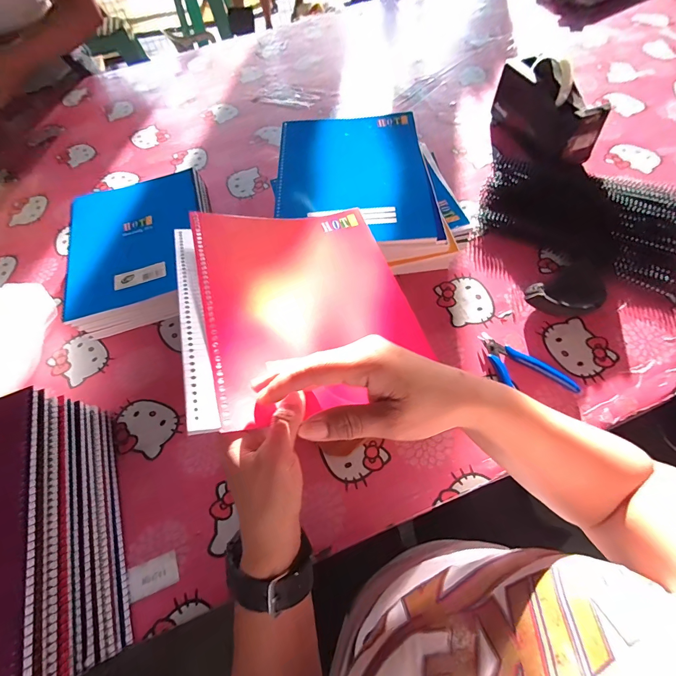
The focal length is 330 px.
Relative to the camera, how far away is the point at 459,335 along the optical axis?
45.6cm

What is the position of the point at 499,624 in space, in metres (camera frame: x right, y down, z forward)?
(0.099, 0.175, 0.204)

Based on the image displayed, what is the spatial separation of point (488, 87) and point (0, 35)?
1.11m

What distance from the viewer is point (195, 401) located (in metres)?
0.23

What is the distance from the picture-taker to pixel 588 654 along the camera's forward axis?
17.1 centimetres

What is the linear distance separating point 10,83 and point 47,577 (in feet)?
3.38

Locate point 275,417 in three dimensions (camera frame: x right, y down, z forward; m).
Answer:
(-0.045, 0.058, 0.242)

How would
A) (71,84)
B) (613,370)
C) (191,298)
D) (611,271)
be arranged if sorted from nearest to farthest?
1. (191,298)
2. (613,370)
3. (611,271)
4. (71,84)

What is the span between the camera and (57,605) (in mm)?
275

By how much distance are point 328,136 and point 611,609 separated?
569mm

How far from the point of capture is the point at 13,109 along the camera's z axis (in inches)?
31.41

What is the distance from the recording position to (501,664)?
7.26 inches

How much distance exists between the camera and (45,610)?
0.863 ft

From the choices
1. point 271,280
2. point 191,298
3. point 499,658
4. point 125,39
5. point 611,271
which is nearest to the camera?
point 499,658

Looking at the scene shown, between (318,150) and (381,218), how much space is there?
162 mm

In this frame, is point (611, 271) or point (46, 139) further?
point (46, 139)

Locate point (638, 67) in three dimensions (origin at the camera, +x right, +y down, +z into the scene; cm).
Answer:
(64.1, -57.7, 71.0)

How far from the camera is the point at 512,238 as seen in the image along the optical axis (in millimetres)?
521

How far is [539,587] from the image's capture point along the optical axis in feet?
0.69

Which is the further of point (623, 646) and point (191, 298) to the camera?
point (191, 298)

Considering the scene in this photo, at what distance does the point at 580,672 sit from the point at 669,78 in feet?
3.37

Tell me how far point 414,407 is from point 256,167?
2.012ft

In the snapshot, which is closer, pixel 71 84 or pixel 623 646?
pixel 623 646
